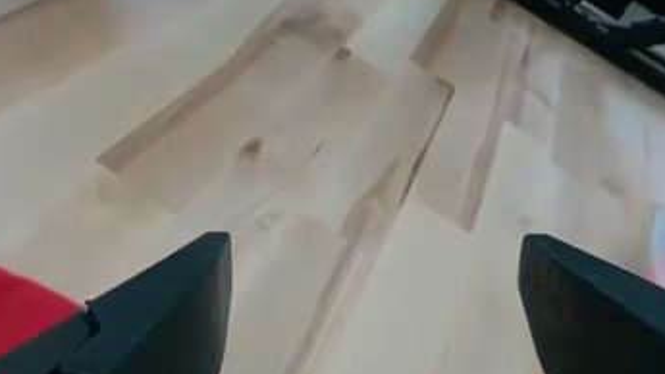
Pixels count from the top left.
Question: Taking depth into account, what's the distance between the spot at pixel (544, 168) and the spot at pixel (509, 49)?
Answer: 0.120 meters

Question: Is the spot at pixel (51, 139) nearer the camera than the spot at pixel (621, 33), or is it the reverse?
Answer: The spot at pixel (51, 139)

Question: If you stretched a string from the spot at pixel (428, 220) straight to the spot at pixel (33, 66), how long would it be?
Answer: 0.188 meters

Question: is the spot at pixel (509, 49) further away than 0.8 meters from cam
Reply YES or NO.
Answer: NO

